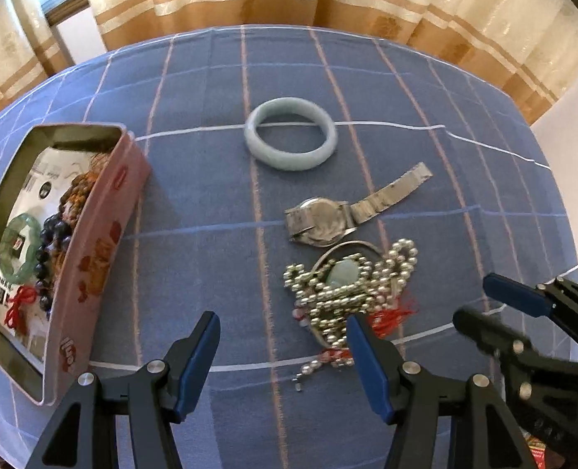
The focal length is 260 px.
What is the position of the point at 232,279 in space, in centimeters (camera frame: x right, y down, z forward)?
(-3.6, 2.8, 15.6)

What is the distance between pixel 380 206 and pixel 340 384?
13.0 centimetres

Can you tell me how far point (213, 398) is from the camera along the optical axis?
0.423ft

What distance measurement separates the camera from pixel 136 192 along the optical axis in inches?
6.43

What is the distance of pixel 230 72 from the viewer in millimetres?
217

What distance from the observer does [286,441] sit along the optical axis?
0.123m

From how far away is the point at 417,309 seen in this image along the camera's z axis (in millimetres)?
161

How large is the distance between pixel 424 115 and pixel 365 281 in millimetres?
204

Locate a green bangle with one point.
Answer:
(20, 247)

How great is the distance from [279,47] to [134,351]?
1.074ft

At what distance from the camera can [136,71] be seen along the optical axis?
210 mm

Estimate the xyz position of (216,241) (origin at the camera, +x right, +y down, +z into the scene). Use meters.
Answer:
(-0.048, 0.005, 0.163)

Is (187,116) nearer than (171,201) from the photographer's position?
No

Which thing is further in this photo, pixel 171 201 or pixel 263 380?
pixel 171 201

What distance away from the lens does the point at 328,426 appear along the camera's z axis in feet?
0.425

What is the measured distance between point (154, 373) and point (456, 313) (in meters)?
0.154

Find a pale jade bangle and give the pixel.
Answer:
(291,139)

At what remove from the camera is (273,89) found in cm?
21.5

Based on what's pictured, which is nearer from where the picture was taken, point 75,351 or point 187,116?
point 75,351

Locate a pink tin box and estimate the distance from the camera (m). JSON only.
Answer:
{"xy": [85, 250], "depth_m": 0.118}

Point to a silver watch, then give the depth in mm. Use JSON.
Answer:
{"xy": [342, 213], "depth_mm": 172}

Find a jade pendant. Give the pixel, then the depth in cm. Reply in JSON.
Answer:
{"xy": [343, 272], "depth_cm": 15.2}
